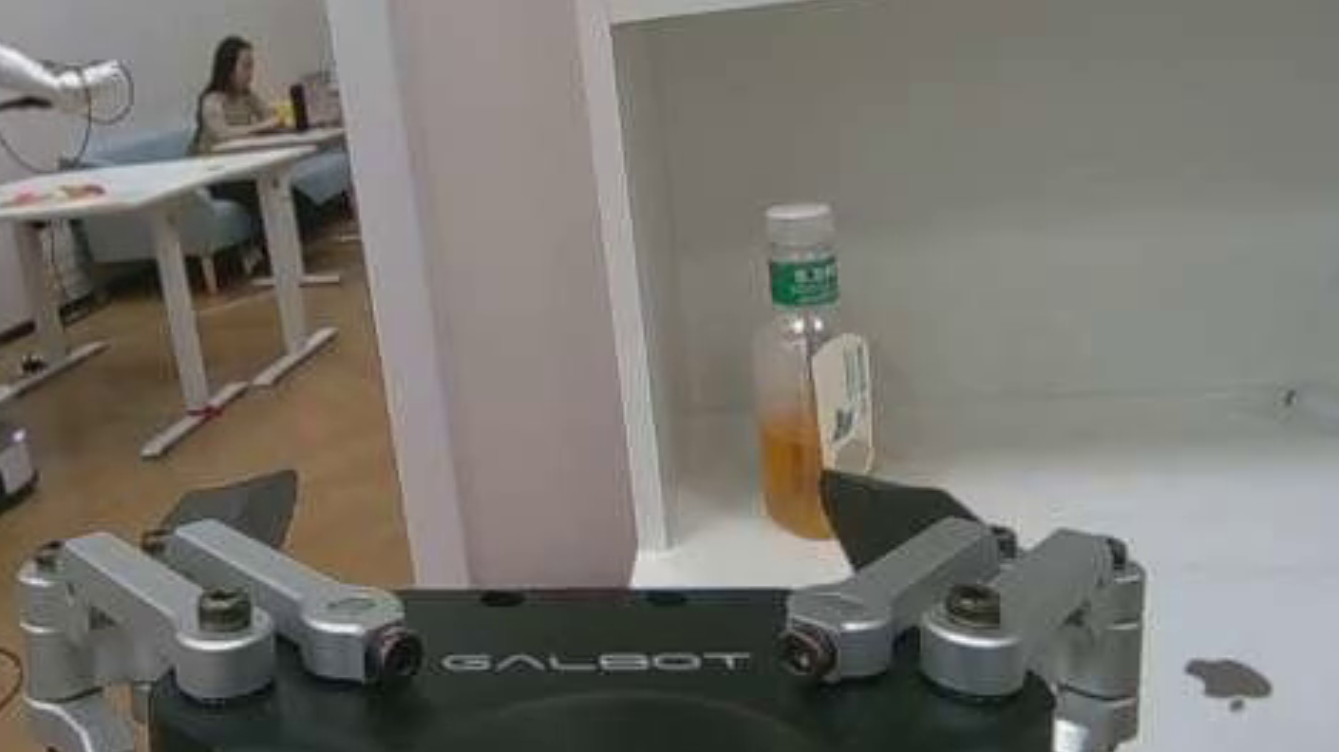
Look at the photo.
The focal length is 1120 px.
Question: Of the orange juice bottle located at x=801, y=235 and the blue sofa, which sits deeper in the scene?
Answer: In terms of distance to the camera, between the orange juice bottle located at x=801, y=235 and the blue sofa the larger belongs to the blue sofa.

